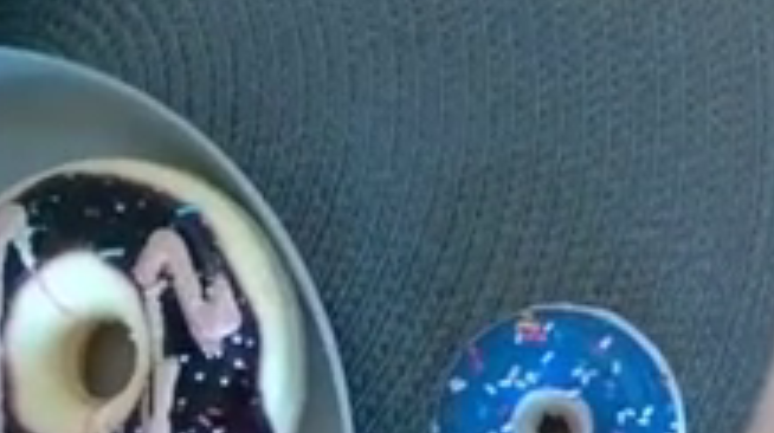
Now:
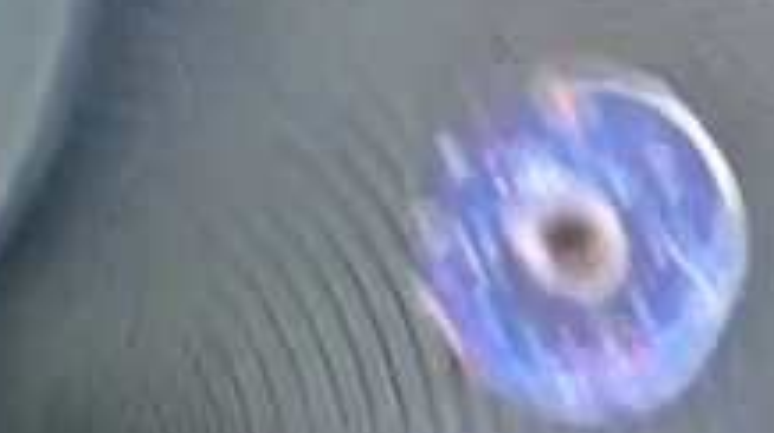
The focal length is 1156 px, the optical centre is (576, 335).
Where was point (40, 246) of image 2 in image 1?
out of view
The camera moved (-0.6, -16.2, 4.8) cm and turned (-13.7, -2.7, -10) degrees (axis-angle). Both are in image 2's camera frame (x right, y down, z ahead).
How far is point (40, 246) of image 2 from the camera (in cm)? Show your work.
Match in image 1: out of view, so can't triangulate
Depth ≈ 20.1 cm
